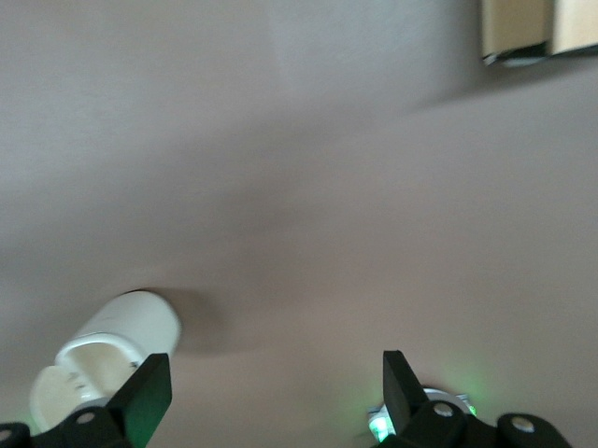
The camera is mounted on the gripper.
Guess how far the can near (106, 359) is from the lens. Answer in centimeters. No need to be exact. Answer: The camera is 54 cm from the can near (106, 359).
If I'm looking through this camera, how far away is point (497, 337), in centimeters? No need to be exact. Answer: The camera is 62 cm from point (497, 337).
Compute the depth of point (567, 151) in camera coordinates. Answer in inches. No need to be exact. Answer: It's 19 in away.
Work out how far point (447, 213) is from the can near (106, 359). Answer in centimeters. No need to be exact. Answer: Looks like 56 cm.
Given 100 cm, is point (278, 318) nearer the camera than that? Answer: Yep
